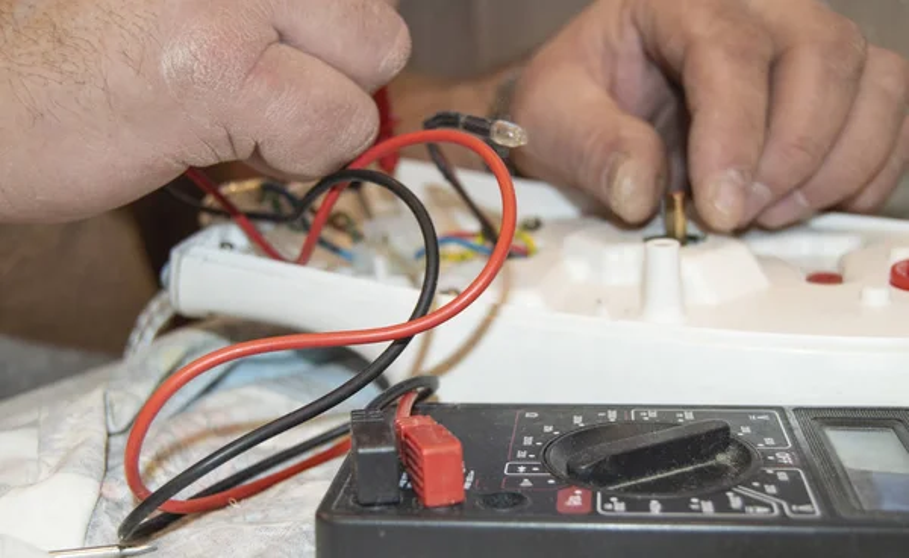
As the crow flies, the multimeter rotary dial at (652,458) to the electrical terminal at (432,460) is 4.8 cm.
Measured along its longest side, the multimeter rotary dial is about 4.6 cm.
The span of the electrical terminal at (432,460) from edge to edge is 1.2 cm.
